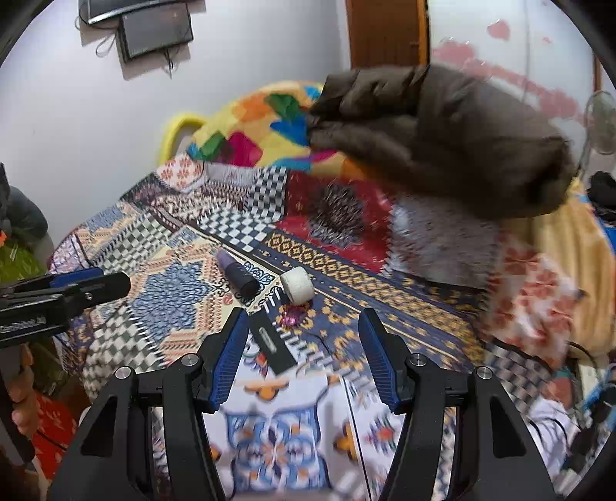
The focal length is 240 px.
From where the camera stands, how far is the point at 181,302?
273 mm

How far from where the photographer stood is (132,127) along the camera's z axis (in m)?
0.844

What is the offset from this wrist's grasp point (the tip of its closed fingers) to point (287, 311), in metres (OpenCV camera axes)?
(-0.016, 0.024, 0.120)

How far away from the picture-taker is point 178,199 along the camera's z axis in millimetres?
502

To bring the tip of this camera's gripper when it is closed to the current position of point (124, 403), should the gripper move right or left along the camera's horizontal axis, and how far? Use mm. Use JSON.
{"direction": "left", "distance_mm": 54}

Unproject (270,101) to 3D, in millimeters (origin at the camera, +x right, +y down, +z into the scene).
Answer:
(-94, -471, 615)

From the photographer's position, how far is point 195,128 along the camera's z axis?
3.731 ft

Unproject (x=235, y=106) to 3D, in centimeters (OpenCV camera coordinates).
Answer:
(-20.8, -46.6, 62.3)

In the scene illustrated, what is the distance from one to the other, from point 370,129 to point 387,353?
336 millimetres

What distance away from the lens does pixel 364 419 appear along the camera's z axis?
16.5cm

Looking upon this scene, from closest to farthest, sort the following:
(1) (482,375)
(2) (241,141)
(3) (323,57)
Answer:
(1) (482,375), (2) (241,141), (3) (323,57)

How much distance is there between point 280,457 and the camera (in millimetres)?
148

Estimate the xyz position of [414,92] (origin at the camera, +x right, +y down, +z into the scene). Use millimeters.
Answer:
(148, -212, 231)

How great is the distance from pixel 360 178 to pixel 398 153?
7.7cm

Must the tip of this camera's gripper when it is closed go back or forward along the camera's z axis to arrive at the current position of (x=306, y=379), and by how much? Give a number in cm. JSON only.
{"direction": "forward", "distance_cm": 6.9}

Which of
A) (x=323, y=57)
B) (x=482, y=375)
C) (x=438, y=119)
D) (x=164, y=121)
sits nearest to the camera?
(x=482, y=375)

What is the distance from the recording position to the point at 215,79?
107.9 centimetres

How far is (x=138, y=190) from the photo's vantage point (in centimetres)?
55.8

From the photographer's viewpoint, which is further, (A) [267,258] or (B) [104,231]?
(B) [104,231]

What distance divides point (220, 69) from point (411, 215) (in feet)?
4.849

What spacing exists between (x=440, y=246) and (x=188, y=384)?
1.020 ft

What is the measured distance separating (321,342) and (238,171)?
45.4 cm

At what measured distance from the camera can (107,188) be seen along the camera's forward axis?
2.847ft

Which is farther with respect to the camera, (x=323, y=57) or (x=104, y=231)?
(x=323, y=57)

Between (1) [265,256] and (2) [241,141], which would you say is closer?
(1) [265,256]

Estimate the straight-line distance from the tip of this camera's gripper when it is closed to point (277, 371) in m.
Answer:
0.110

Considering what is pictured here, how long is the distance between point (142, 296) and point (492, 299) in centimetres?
47.3
